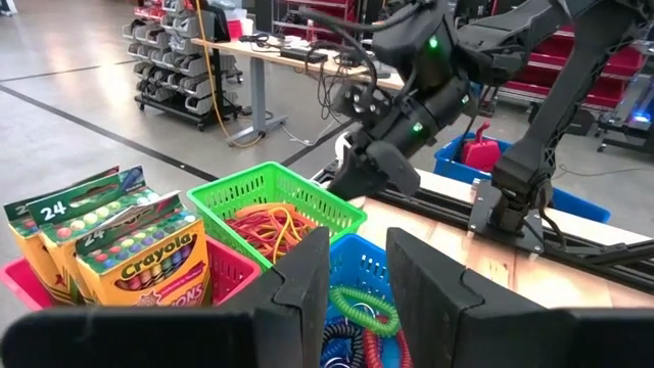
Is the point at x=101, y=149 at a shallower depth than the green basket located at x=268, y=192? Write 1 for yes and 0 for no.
0

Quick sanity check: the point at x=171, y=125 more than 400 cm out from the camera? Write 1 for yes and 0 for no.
0

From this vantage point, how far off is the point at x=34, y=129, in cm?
~268.1 cm.

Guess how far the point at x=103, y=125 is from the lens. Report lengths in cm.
~283.2 cm.

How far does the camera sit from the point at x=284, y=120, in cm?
~317.5 cm.

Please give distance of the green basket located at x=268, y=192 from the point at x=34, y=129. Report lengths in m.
~3.319 m.

